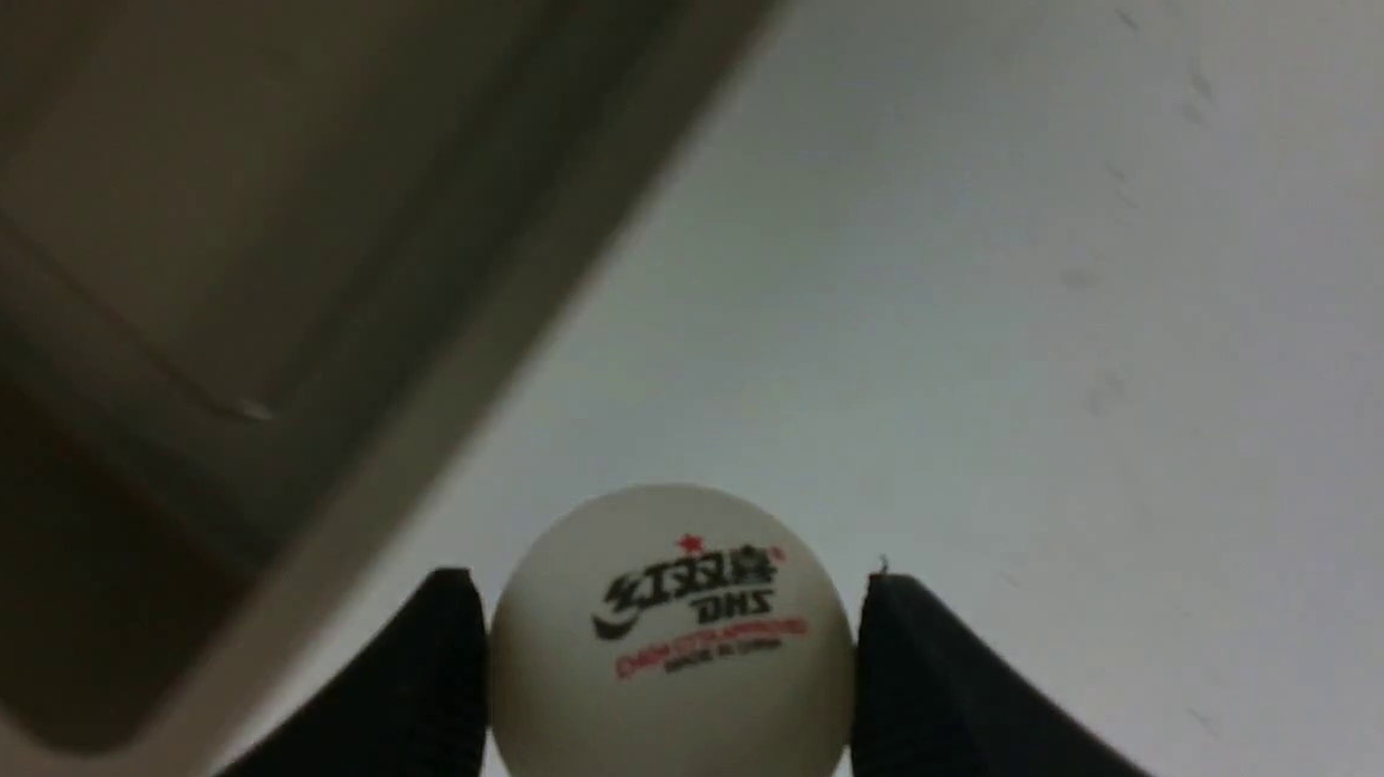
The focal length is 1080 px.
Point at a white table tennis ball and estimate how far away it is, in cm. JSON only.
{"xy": [670, 680], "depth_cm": 9.4}
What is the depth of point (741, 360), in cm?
28.1
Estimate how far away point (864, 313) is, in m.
0.280
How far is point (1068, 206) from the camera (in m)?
0.278
